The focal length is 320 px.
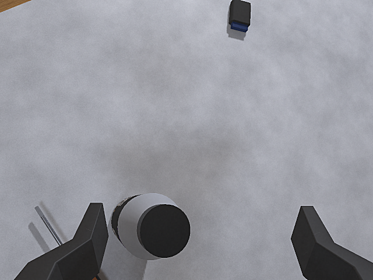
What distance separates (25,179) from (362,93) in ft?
1.39

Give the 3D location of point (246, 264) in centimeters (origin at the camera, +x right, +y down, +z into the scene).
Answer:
(6.4, 13.3, 33.7)

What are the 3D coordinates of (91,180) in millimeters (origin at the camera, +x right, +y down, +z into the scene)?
(-93, 39, 308)

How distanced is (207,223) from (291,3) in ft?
1.01

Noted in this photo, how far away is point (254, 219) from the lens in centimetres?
35.0

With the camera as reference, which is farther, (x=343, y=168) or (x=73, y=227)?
(x=343, y=168)

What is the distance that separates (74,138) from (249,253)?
0.22 meters

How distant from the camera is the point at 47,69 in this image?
0.32 meters

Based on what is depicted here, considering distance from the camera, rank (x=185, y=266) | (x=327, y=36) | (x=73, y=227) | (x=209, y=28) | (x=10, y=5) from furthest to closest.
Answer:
(x=10, y=5), (x=327, y=36), (x=209, y=28), (x=185, y=266), (x=73, y=227)

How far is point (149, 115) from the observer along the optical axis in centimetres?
33.7

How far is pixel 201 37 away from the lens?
37.4 cm

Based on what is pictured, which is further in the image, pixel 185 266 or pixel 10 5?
pixel 10 5

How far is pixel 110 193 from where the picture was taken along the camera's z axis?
311mm

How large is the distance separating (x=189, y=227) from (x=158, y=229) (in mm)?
19

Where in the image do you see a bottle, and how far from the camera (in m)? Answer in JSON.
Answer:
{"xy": [152, 227], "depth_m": 0.181}

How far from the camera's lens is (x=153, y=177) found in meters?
0.33

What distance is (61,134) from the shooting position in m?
0.31

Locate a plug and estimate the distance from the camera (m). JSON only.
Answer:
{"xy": [239, 15], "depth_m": 0.382}

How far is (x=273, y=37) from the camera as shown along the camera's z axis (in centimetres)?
40.5
